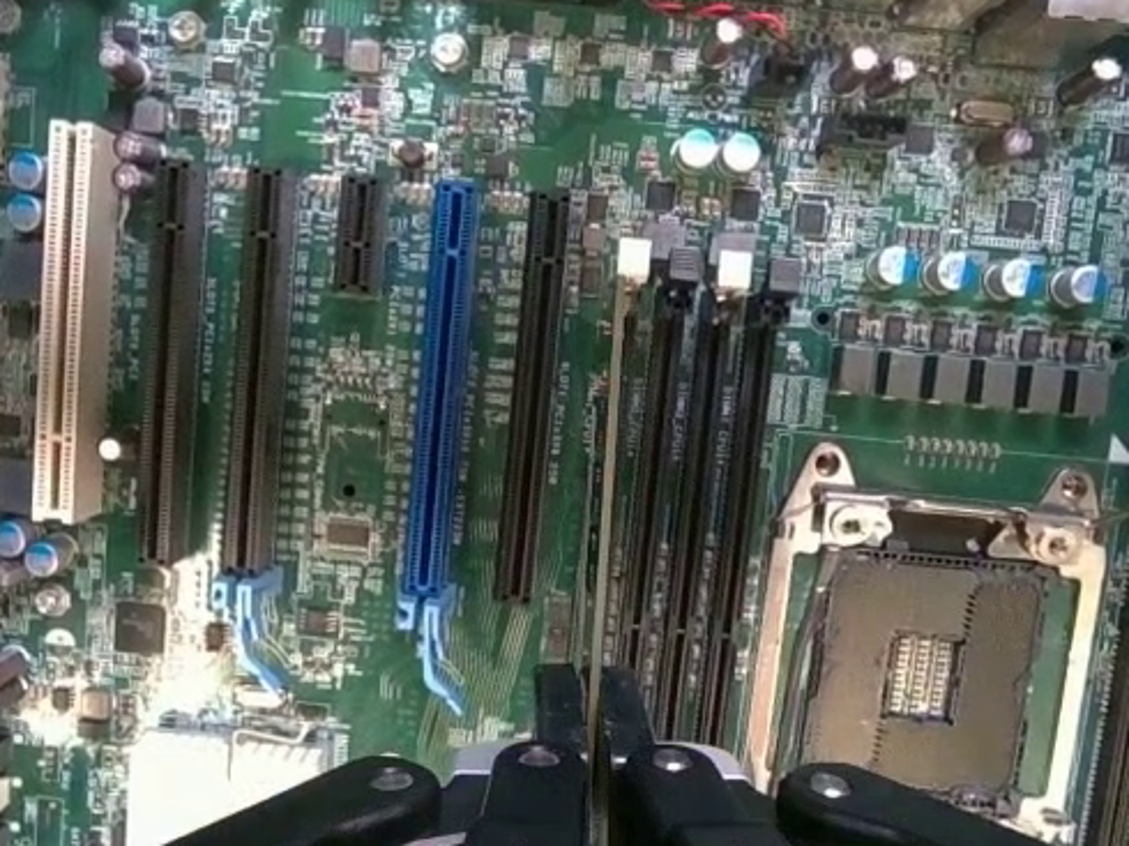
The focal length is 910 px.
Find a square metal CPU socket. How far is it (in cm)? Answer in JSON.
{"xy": [925, 641], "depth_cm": 20.7}
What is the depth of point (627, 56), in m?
0.197
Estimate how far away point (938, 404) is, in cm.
20.2
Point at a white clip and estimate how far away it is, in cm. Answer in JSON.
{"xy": [637, 259], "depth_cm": 18.4}
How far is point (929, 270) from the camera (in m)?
0.196
